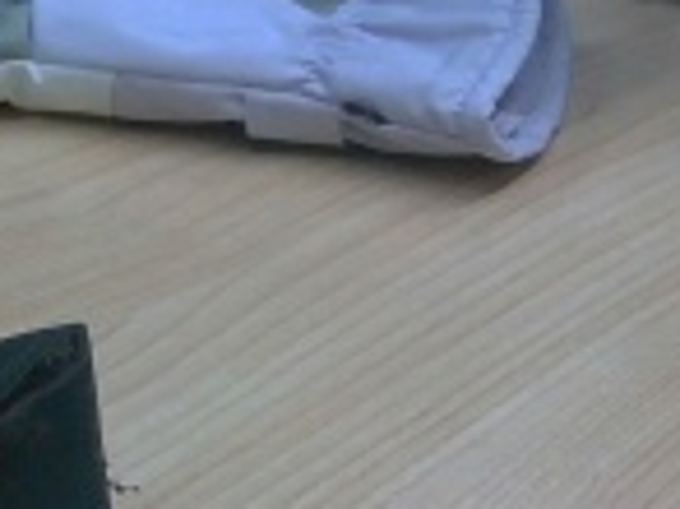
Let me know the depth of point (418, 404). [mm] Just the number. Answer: 195
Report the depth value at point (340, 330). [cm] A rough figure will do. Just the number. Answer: 22
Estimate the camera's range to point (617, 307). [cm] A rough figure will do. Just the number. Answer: 22
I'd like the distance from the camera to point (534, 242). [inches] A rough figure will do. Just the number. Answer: 9
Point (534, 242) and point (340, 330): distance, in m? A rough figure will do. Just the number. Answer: 0.06
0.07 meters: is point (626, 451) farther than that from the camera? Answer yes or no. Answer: Yes
